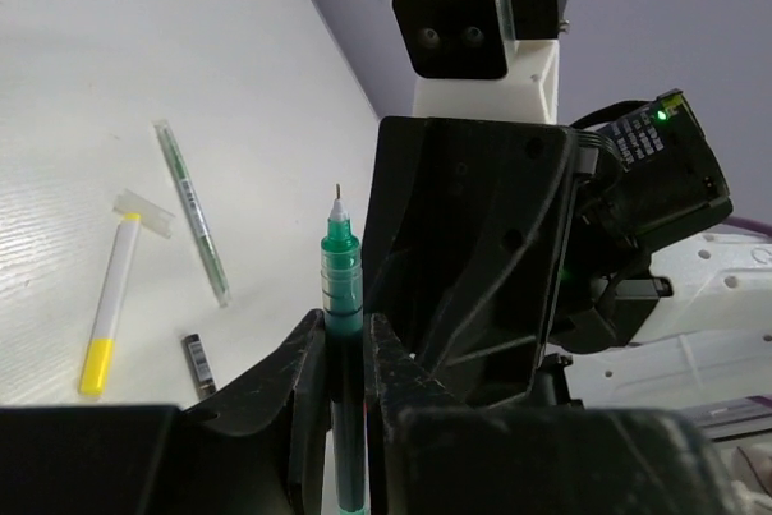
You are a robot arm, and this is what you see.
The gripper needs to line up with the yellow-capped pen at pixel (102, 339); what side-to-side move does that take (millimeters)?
Left: 147 mm
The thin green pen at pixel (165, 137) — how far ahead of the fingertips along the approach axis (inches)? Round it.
10 in
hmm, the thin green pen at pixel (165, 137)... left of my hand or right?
Left
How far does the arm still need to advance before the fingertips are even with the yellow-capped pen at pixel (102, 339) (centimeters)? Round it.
7 cm
